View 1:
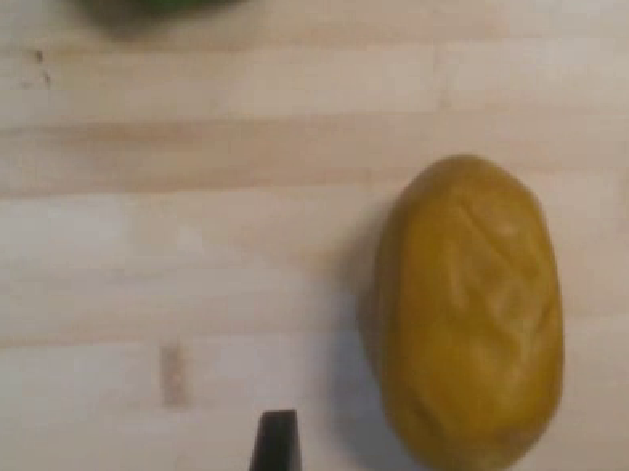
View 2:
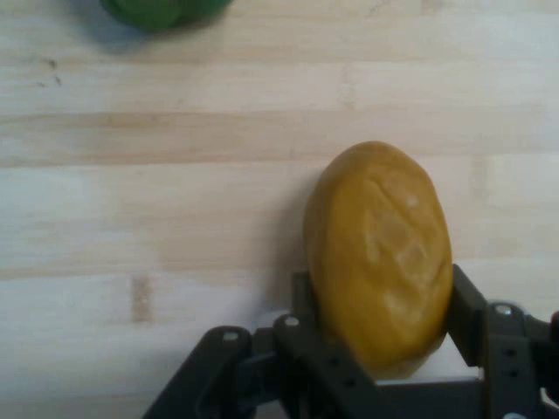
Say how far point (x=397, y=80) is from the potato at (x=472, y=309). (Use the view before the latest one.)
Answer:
Roughly 10.2 cm
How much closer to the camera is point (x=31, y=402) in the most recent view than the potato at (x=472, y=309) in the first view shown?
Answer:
5.2 cm
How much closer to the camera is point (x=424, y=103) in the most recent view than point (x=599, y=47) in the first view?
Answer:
9.0 cm
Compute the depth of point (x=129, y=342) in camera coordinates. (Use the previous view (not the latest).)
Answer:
Roughly 30.4 cm
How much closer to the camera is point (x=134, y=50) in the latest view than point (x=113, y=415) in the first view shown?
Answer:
6.1 cm
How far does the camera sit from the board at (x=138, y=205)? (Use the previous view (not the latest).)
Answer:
Roughly 31.4 cm
